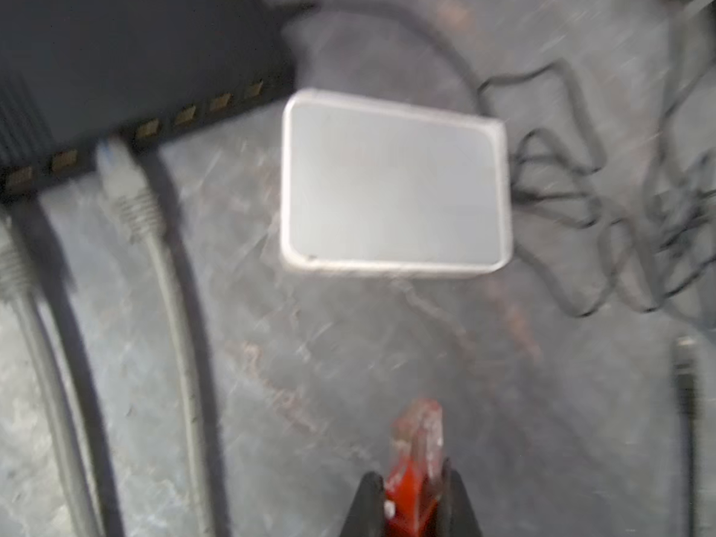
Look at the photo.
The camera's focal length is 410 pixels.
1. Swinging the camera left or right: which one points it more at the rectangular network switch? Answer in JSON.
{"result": "left"}
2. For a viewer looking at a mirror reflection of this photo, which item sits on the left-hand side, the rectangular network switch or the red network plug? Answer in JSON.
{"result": "the red network plug"}
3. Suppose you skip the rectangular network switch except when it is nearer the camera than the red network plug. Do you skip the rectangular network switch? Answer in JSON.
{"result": "yes"}
